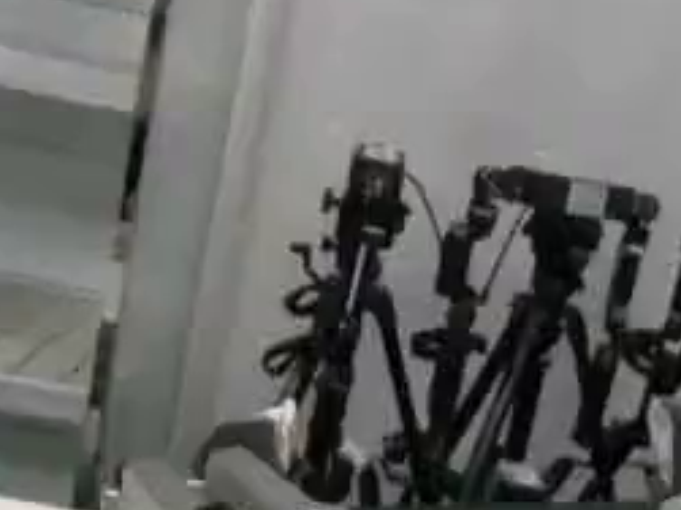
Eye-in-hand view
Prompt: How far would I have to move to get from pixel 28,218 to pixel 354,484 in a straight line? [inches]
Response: Around 26.1 in, point to point.

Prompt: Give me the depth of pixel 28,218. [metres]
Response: 1.455 m.

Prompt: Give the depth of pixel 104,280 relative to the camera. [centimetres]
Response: Pixel 104,280 sits about 146.1 cm away.

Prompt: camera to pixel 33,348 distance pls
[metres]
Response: Its depth is about 1.211 m.

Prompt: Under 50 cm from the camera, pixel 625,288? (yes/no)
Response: No.

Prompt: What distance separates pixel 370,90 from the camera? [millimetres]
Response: The depth is 1560 mm.

